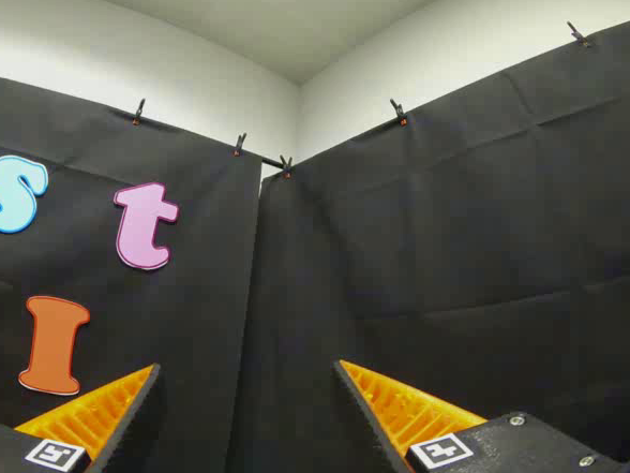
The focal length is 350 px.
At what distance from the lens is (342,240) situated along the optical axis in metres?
0.86

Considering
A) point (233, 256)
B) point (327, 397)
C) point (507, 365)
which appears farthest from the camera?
point (233, 256)

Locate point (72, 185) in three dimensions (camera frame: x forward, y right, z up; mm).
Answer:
(706, -584, 151)

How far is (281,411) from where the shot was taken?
2.376ft

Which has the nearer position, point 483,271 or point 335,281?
point 483,271

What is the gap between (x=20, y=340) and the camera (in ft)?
1.80

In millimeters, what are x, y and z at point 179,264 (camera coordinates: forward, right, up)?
(834, -336, -78)

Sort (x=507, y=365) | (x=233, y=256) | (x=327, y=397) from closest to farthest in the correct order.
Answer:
(x=507, y=365), (x=327, y=397), (x=233, y=256)

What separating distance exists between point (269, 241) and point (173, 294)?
34.7cm

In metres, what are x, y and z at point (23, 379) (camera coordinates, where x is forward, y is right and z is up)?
(0.523, -0.631, -0.375)

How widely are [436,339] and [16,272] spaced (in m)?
0.89

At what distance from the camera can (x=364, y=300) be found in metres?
0.74

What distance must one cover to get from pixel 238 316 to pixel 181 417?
333 millimetres

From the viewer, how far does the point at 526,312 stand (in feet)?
1.64

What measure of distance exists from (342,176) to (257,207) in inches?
10.96

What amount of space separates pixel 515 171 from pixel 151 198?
84.8cm

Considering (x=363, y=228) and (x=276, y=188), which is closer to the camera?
(x=363, y=228)

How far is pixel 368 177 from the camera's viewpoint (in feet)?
2.92

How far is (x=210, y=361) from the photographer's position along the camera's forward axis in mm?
791

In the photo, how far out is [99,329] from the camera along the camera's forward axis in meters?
0.67

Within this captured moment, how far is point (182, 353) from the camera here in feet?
2.51

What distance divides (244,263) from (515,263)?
675 mm
